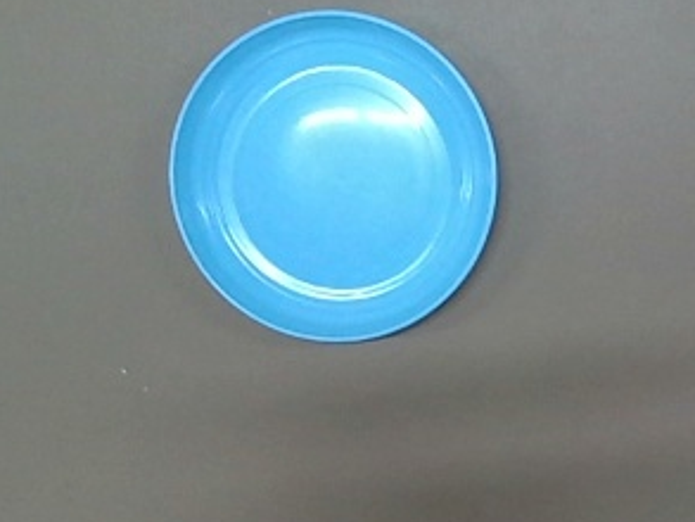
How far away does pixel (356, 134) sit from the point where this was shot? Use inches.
22.8
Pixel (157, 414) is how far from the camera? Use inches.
24.5
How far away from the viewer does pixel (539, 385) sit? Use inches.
22.8
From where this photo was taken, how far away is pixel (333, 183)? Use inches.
23.0
